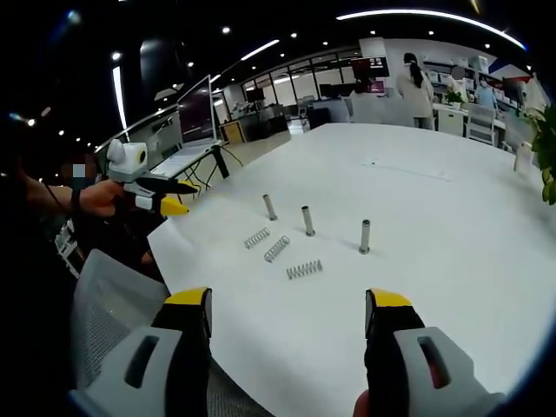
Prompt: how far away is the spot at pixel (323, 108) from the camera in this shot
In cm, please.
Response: 416

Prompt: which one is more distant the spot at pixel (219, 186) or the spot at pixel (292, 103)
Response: spot at pixel (292, 103)

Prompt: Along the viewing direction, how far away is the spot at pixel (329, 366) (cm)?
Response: 14

